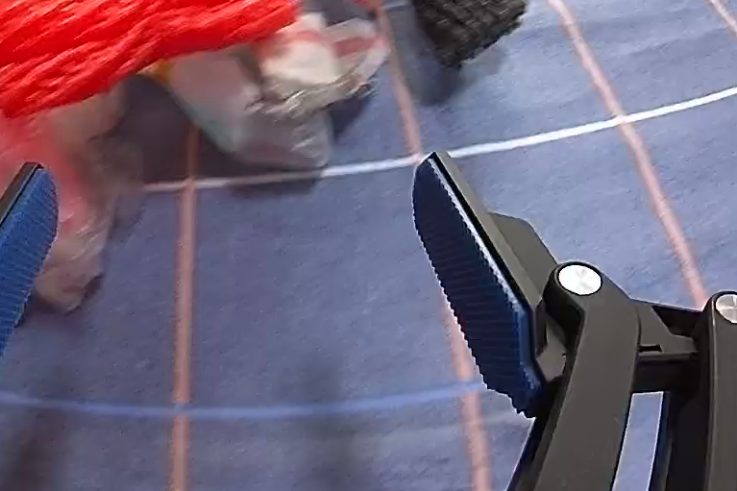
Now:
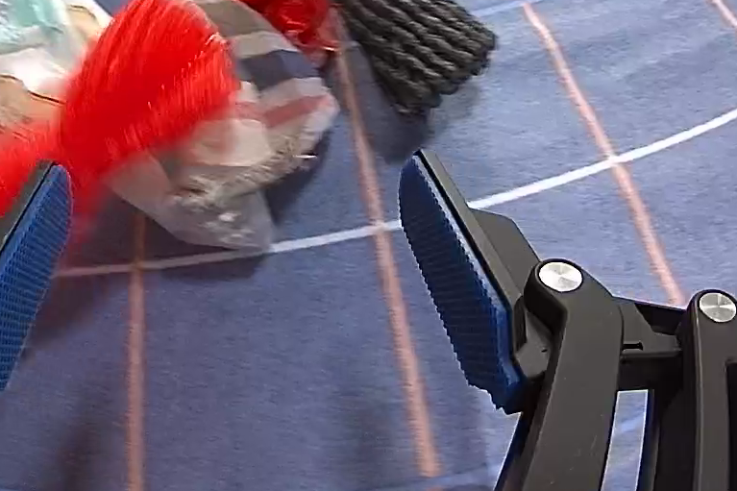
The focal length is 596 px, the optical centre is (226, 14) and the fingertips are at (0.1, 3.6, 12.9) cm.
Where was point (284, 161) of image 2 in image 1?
[347, 85]
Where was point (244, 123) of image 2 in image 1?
[313, 47]
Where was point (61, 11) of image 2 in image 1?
out of view
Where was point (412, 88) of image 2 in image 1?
[454, 36]
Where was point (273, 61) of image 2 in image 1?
[336, 1]
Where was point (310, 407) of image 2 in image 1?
[357, 315]
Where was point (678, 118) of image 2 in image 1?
[678, 91]
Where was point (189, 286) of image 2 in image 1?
[241, 203]
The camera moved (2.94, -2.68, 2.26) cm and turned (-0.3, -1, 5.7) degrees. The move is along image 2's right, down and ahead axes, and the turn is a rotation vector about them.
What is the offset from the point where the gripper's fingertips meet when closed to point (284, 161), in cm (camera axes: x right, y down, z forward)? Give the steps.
Same point in image 1: (347, 85)
Lens distortion: small
Corrected for the turn = (347, 85) rotated by (0.3, 1, -5.7) degrees = (364, 69)
Shift in y = 69 − 161 = -92 px
Pixels from centre = 69 − 14 = 55 px
Depth = (focal length × move down − pixels from centre × move ahead) ÷ shift = (596 × (-2.68) − 55 × 2.26) ÷ (-92) = (-1597.28 − 124.3) ÷ (-92) = -1721.58 ÷ (-92) = 18.7 cm
Right of the camera ≈ 1.9 cm
Down from the camera ≈ 4.8 cm
From the fingertips = (right, down, depth) − fingertips = (1.9, 4.8, 18.7) − (0.1, 3.6, 12.9) = (1.8, 1.2, 5.8) cm
Between the fingers? no
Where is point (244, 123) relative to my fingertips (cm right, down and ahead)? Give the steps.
Same point in image 1: (313, 47)
Lens distortion: small
Corrected for the turn = (313, 47) rotated by (0.3, 1, -5.7) degrees = (326, 35)
Shift in y = 35 − 123 = -88 px
Pixels from centre = 35 − 14 = 21 px
Depth = (focal length × move down − pixels from centre × move ahead) ÷ shift = (596 × (-2.68) − 21 × 2.26) ÷ (-88) = (-1597.28 − 47.46) ÷ (-88) = -1644.74 ÷ (-88) = 18.7 cm
Right of the camera = (x − centre x) × depth ÷ focal length = (244 − 226) × 18.7 ÷ 596 = 0.6 cm
Down from the camera = (y − centre y) × depth ÷ focal length = (123 − 14) × 18.7 ÷ 596 = 3.4 cm
From the fingertips = (right, down, depth) − fingertips = (0.6, 3.4, 18.7) − (0.1, 3.6, 12.9) = (0.5, -0.2, 5.8) cm
Between the fingers? no
